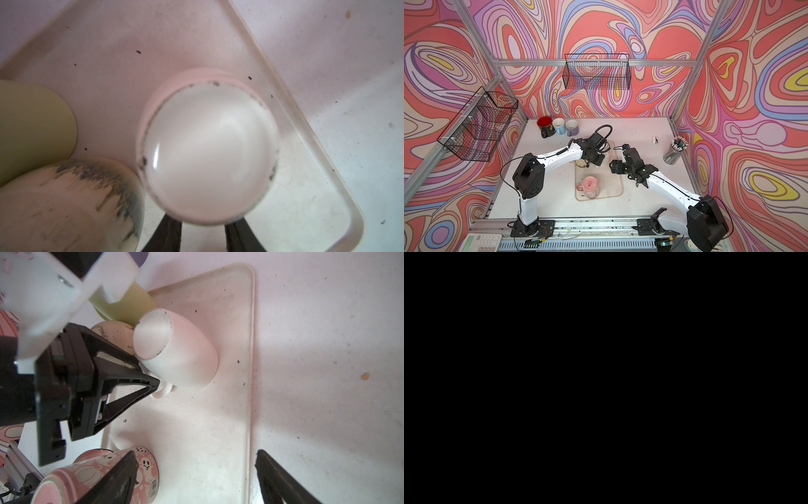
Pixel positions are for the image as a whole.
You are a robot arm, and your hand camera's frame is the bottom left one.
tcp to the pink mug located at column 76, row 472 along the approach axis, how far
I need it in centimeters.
About 3.1 cm
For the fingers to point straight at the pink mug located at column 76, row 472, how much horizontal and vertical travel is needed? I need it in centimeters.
12.3 cm left / 6.4 cm down
